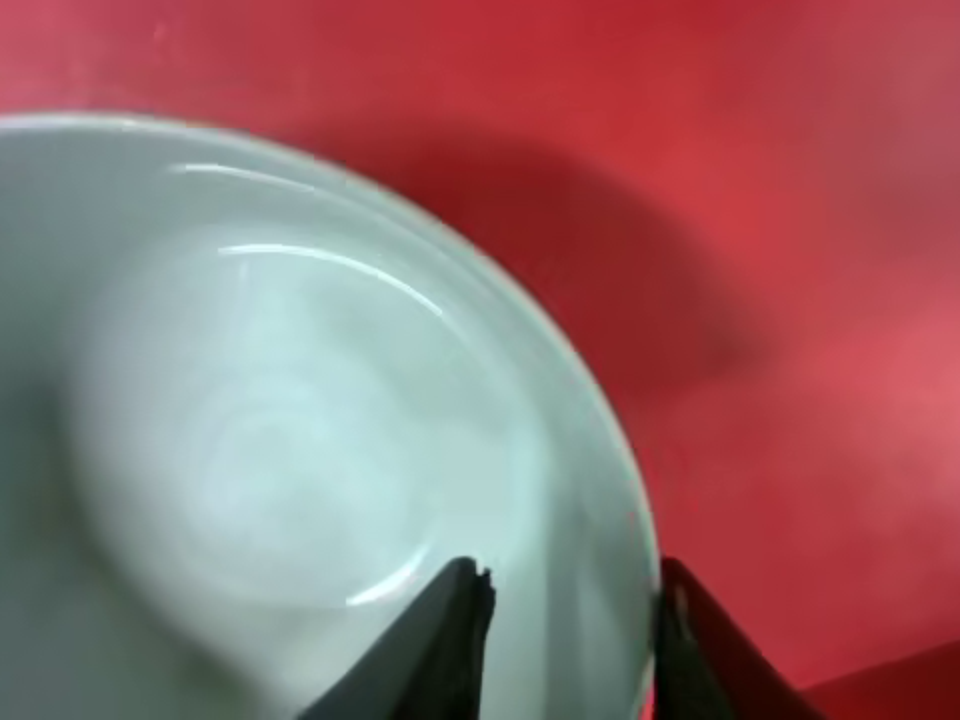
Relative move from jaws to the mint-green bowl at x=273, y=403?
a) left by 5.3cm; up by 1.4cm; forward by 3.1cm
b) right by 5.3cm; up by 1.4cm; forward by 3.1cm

a

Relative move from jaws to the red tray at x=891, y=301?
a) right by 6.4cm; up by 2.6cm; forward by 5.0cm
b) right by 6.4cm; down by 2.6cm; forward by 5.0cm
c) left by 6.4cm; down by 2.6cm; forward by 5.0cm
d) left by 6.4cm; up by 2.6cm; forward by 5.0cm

a

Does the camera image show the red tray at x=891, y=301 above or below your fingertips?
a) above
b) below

a

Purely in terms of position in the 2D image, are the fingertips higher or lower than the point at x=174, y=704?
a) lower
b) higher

b

